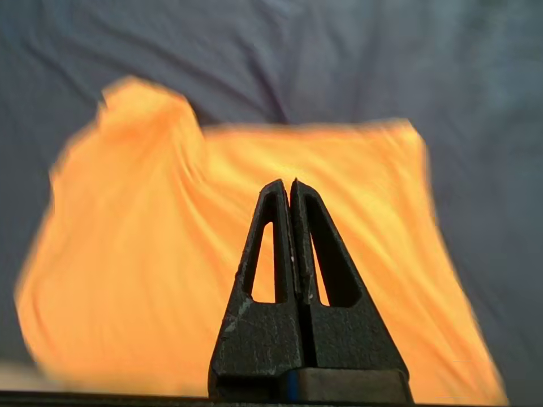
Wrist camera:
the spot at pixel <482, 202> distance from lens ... 48 cm
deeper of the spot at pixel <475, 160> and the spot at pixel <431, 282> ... The spot at pixel <475, 160>
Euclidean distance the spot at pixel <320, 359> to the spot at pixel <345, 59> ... 58 cm
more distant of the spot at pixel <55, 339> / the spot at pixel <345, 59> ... The spot at pixel <345, 59>
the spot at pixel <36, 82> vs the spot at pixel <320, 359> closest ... The spot at pixel <320, 359>
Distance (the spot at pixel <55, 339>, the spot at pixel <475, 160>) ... 59 cm
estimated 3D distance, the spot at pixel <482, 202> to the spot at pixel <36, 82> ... 69 cm
